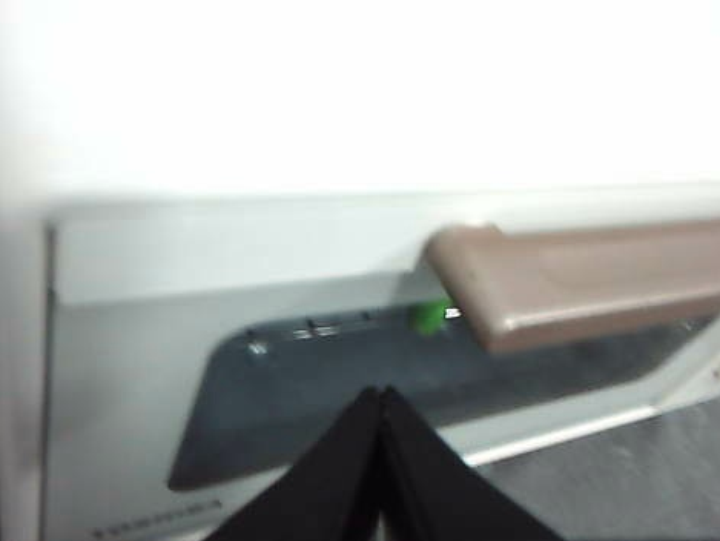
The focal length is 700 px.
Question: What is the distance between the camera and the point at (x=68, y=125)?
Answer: About 12.0 cm.

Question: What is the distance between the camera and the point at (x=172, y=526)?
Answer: About 23.2 cm.

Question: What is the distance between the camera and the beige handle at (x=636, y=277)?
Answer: About 16.2 cm.

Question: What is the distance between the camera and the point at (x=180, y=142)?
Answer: About 12.6 cm.

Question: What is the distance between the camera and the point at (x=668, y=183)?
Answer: About 17.6 cm.

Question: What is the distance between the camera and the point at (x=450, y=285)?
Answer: About 14.5 cm.

